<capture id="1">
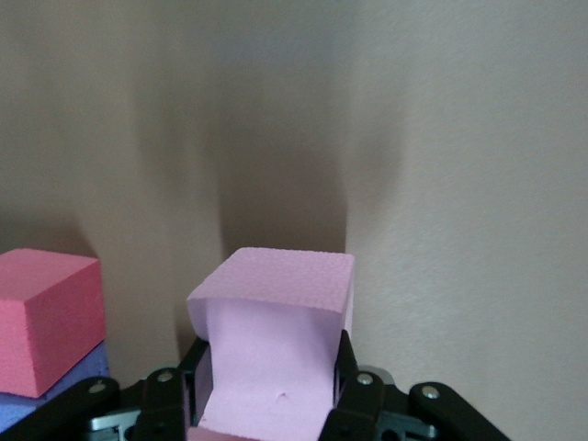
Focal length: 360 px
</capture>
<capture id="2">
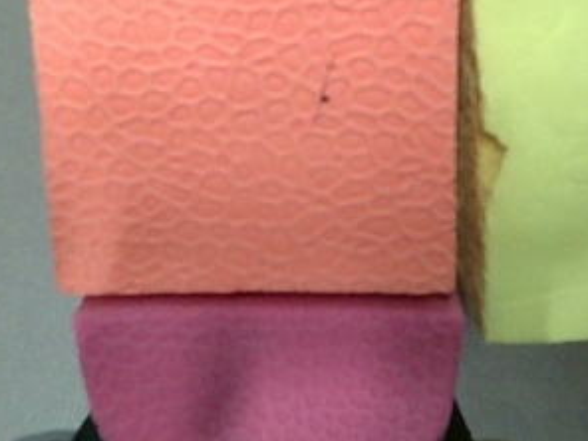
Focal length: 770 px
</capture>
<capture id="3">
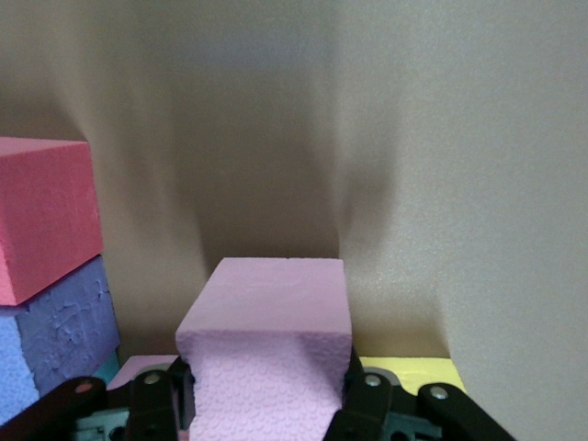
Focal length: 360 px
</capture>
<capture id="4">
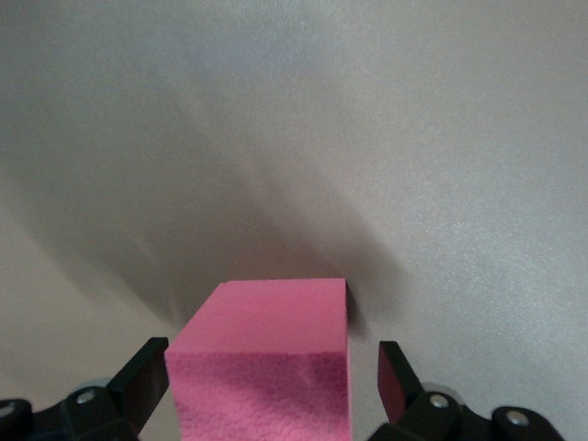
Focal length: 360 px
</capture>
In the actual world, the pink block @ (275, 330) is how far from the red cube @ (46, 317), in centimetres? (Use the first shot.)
roughly 14.9 cm
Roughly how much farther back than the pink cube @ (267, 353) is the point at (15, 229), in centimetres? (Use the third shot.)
roughly 2.3 cm
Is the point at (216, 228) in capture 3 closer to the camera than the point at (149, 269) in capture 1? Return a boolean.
true
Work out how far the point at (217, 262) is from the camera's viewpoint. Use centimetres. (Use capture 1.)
roughly 22.1 cm
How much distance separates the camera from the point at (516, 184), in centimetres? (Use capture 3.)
roughly 16.1 cm
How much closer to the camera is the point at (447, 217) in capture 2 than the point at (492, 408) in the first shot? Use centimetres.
10.7 cm
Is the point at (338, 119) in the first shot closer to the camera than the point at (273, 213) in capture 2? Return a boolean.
false
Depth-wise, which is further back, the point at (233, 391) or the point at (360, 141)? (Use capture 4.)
the point at (360, 141)
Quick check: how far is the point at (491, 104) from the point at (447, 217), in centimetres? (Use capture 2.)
roughly 1.7 cm
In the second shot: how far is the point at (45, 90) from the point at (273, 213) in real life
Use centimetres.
roughly 3.6 cm
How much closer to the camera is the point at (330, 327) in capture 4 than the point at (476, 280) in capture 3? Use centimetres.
5.5 cm
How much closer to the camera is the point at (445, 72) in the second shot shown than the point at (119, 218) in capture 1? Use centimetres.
12.1 cm
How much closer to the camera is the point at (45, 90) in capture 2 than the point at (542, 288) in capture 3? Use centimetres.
6.6 cm
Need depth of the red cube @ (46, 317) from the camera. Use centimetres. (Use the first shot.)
roughly 19.6 cm
